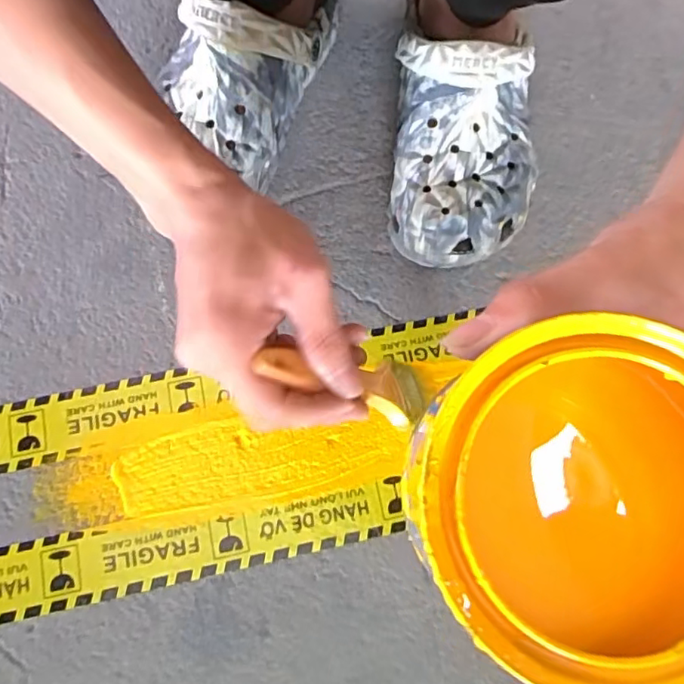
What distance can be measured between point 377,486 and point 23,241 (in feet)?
1.05

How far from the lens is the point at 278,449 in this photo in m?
0.40

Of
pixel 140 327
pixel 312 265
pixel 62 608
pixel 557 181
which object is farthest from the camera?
pixel 557 181

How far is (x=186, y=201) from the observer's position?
0.27 m

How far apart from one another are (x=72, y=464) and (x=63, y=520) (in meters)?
0.04

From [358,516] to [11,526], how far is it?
23.1 centimetres

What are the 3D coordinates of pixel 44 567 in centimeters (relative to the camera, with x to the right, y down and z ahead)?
(-19.4, 14.7, 37.5)

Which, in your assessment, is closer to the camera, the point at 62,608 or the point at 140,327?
the point at 62,608

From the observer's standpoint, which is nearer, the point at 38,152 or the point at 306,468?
the point at 306,468

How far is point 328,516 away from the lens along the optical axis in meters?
0.39

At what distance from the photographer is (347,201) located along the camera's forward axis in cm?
45.4

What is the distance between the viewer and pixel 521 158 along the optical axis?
0.42 meters

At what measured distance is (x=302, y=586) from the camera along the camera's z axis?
0.38 meters

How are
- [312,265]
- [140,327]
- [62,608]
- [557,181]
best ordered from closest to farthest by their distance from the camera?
[312,265] → [62,608] → [140,327] → [557,181]

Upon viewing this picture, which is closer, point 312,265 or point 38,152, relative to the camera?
point 312,265

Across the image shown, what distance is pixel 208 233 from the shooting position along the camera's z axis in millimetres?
261

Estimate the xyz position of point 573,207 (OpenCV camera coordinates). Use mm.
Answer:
(186, -108, 462)

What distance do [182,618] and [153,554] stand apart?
1.75 inches

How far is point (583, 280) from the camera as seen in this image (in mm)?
193

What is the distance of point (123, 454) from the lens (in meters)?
0.40

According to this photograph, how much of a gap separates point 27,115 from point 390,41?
1.003 ft

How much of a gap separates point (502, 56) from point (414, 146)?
3.10 inches

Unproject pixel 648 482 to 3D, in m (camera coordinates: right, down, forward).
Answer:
(0.121, 0.055, 0.227)
